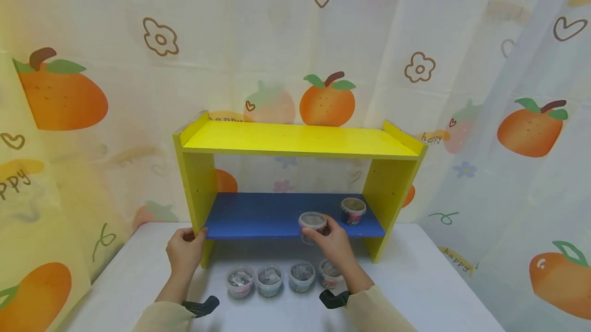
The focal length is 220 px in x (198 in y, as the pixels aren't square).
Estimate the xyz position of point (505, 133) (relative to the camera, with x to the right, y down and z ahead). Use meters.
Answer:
(0.587, -0.104, 0.641)

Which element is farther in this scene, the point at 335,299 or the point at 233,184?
the point at 233,184

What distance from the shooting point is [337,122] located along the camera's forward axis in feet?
2.124

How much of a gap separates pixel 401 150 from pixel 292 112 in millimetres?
301

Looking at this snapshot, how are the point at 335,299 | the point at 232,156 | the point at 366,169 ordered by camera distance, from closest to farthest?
the point at 335,299
the point at 232,156
the point at 366,169

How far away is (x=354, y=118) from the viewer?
2.098 ft

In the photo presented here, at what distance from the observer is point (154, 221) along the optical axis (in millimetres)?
777

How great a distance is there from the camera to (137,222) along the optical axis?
2.421 ft

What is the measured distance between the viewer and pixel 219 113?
59.6cm

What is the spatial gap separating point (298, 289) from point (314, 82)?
1.929 feet

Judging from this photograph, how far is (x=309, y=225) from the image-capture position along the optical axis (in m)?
0.535

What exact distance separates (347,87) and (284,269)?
55.0cm

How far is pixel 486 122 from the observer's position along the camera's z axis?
2.139 ft

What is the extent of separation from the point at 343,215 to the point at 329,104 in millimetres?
349

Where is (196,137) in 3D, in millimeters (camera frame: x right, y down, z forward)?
(-222, -67, 473)

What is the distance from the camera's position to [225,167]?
2.219 ft

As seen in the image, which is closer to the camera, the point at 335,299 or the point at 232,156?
the point at 335,299

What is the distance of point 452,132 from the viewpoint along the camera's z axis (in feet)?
2.286

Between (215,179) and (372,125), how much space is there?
0.500 meters

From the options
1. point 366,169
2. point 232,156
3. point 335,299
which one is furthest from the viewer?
point 366,169

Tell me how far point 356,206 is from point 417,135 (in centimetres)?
29.0

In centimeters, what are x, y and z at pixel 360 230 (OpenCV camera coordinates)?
(16.4, 19.9, 62.4)
